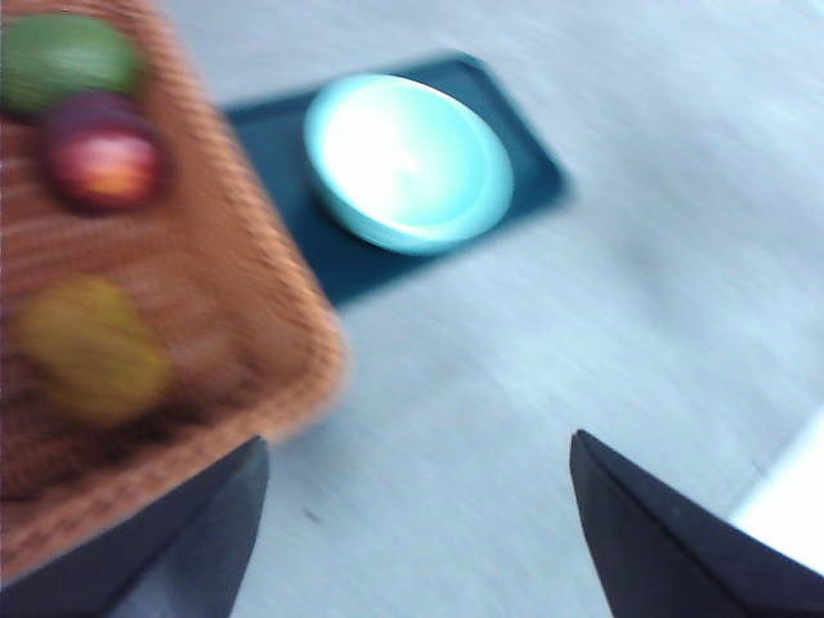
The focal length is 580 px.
- which one is more distant the green fruit at column 65, row 54 or the yellow-brown fruit at column 97, row 349
- the green fruit
- Please estimate the real-world length of the yellow-brown fruit at column 97, row 349, taking its longest visible dimension. (in m)
- 0.07 metres
- Measure how far the yellow-brown fruit at column 97, row 349 and the green fruit at column 65, row 54 are from each other. (in m)
- 0.16 metres
